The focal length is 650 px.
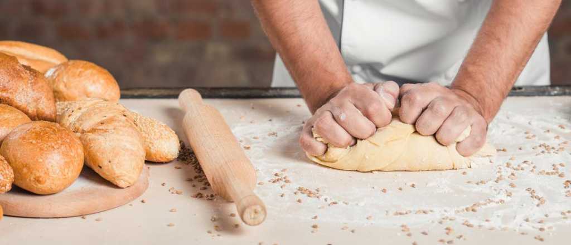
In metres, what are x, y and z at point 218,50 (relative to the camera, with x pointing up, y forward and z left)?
(0.37, 3.32, 0.34)

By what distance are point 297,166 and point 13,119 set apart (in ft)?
1.62

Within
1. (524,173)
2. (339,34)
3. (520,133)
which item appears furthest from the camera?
(339,34)

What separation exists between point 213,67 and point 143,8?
0.46 metres

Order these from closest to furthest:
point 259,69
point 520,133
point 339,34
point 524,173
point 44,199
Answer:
point 44,199 → point 524,173 → point 520,133 → point 339,34 → point 259,69

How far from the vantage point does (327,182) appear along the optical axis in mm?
1128

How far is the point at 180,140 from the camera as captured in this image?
4.41 feet

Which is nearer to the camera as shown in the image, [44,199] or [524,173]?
[44,199]

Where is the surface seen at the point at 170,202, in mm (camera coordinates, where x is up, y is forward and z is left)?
(-129, 1040, 183)

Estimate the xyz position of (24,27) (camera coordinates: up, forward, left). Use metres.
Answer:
(0.48, 3.29, 1.32)

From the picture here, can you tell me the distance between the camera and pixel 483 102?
4.30ft

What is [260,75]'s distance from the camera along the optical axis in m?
3.37

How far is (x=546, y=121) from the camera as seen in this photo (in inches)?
57.1

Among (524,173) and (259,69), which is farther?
(259,69)

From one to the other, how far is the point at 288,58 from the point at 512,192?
614 millimetres

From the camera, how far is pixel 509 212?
3.28 ft

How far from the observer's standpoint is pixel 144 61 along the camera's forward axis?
11.1ft

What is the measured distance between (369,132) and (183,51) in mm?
2293

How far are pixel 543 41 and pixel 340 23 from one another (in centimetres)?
61

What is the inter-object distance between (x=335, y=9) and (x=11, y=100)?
0.90 m

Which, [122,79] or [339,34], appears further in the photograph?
[122,79]

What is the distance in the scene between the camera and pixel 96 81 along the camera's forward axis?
1342 millimetres

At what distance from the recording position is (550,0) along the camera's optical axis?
142 cm
